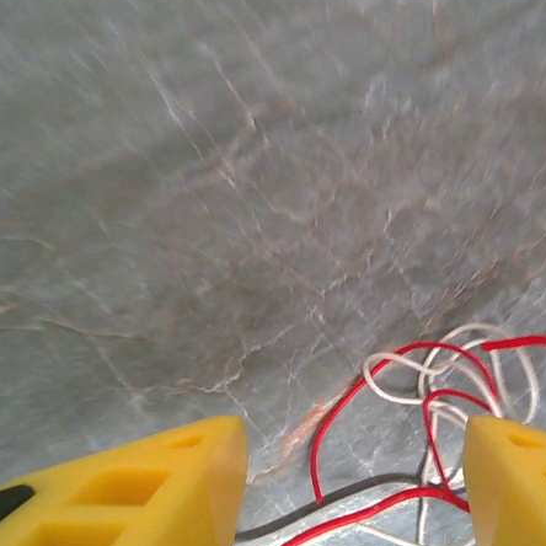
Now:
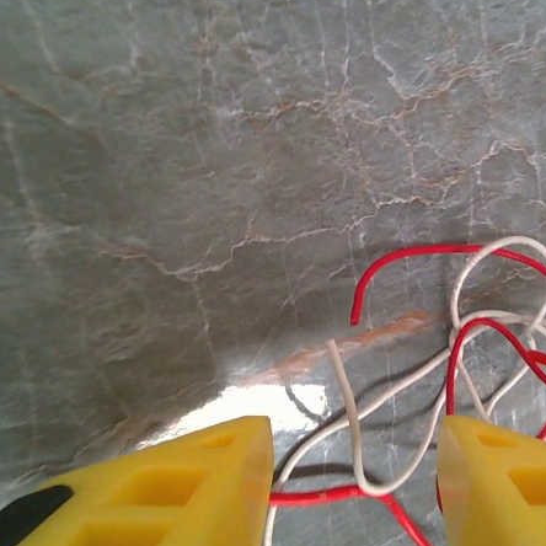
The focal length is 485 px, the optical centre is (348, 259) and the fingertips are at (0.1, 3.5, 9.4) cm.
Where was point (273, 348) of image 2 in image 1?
[295, 411]
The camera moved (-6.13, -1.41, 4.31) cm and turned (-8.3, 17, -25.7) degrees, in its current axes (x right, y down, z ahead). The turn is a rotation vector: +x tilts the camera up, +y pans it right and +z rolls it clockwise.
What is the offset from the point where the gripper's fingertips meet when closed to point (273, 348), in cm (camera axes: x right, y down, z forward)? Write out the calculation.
Same point in image 1: (295, 411)
Lens distortion: small
Corrected for the turn = (295, 411) rotated by (8.3, -17, 25.7) degrees = (97, 276)
Parallax in x = 97 − 273 = -176 px
Pixels from centre = 97 − 348 = -251 px
Depth = (focal length × move right − pixels from centre × move ahead) / parallax = (485 × (-6.13) − (-251) × 4.31) / (-176) = (-2973.05 − (-1081.81)) / (-176) = -1891.24 / (-176) = 10.7 cm
Right of the camera = (x − centre x) × depth / focal length = (273 − 348) × 10.7 / 485 = -1.7 cm
Down from the camera = (y − centre y) × depth / focal length = (348 − 259) × 10.7 / 485 = 2.0 cm
Offset = (right, down, depth) − fingertips = (-1.7, 2.0, 10.7) − (0.1, 3.5, 9.4) = (-1.8, -1.5, 1.3) cm
Between the fingers? no
